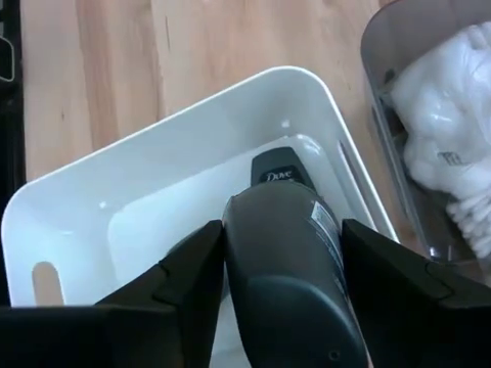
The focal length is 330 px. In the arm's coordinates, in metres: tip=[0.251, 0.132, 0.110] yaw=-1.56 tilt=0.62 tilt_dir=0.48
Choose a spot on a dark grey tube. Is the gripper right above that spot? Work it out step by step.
Dark grey tube: pixel (283, 260)
Spot straight below the gripper: (289, 238)
Offset right in the image ≈ 0.006 m
Offset up in the image ≈ -0.005 m
Image right, in the arm's axes = (cos(yaw), sin(yaw)) = (cos(-1.56), sin(-1.56)) = (0.011, -1.000)
Image up, in the arm's axes = (-sin(yaw), cos(yaw)) = (1.000, 0.011)
Move = offset right × image right + offset up × image up = 0.006 × (0.011, -1.000) + (-0.005) × (1.000, 0.011) = (-0.005, -0.006) m
Target = tip + move = (0.251, 0.132) + (-0.005, -0.006) = (0.246, 0.126) m
Length of the move = √((-0.005)² + (-0.006)²) = 0.008 m
Lined up (within 0.02 m)? 0.008 < 0.02, so yes
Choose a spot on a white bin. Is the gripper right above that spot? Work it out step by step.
White bin: pixel (136, 153)
Spot straight below the gripper: (289, 238)
Offset right in the image ≈ -0.099 m
Offset up in the image ≈ 0.048 m
Image right, in the arm's axes = (cos(yaw), sin(yaw)) = (cos(-1.56), sin(-1.56)) = (0.011, -1.000)
Image up, in the arm's axes = (-sin(yaw), cos(yaw)) = (1.000, 0.011)
Move = offset right × image right + offset up × image up = -0.099 × (0.011, -1.000) + 0.048 × (1.000, 0.011) = (0.047, 0.100) m
Target = tip + move = (0.251, 0.132) + (0.047, 0.100) = (0.298, 0.232) m
Length of the move = √(0.047² + 0.100²) = 0.110 m
Lined up (within 0.02 m)? 0.110 ≥ 0.02, so no
